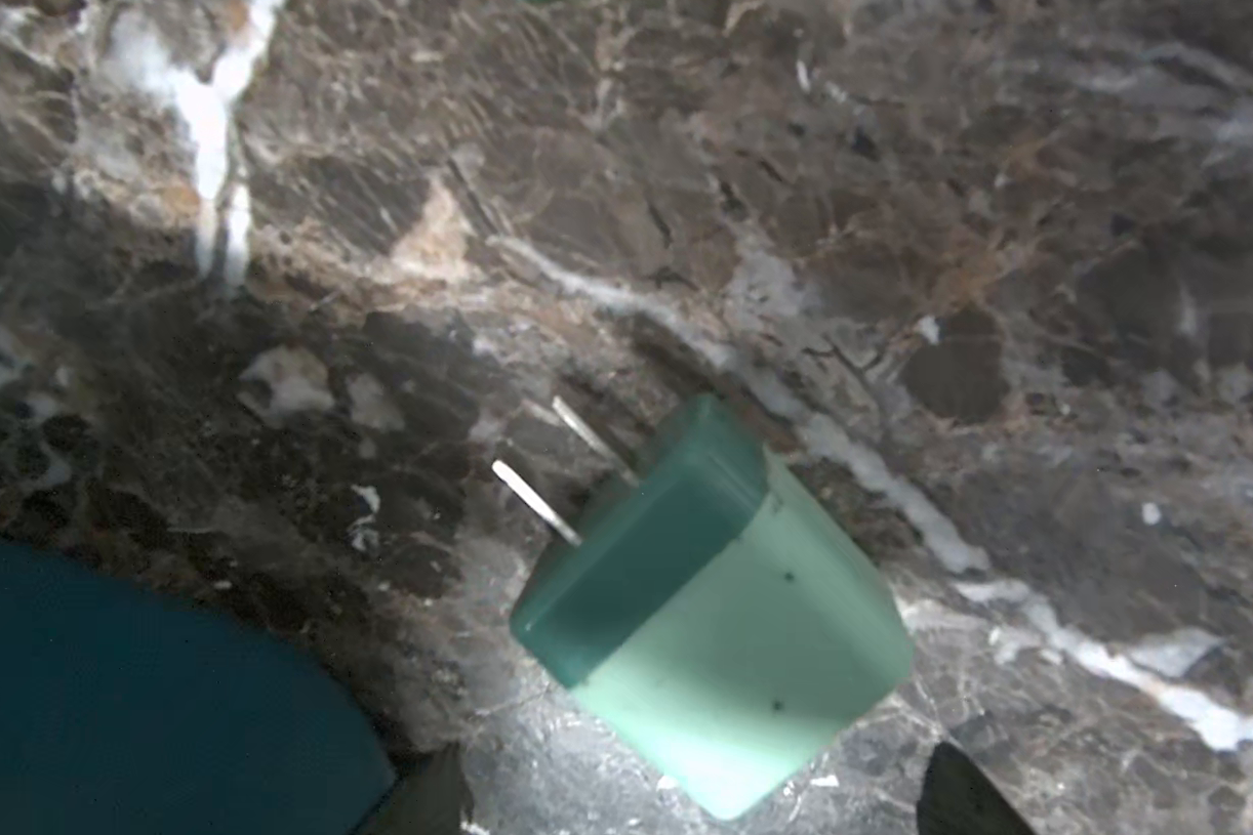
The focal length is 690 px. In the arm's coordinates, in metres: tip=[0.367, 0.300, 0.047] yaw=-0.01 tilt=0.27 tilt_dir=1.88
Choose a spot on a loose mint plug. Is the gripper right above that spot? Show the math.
Loose mint plug: pixel (715, 609)
Spot straight below the gripper: (685, 751)
Error right in the picture: about 0.004 m
Error up in the picture: about 0.022 m
Picture right, in the arm's axes = (cos(yaw), sin(yaw)) = (cos(-0.01), sin(-0.01)) = (1.000, -0.010)
Picture up, in the arm's axes = (-sin(yaw), cos(yaw)) = (0.010, 1.000)
Move = error right * picture right + error up * picture up = 0.004 * (1.000, -0.010) + 0.022 * (0.010, 1.000) = (0.004, 0.022) m
Goal = tip + move = (0.367, 0.300) + (0.004, 0.022) = (0.371, 0.322) m
Distance to move = sqrt(0.004^2 + 0.022^2) = 0.022 m
Lined up (within 0.02 m)? 0.022 >= 0.02, so no
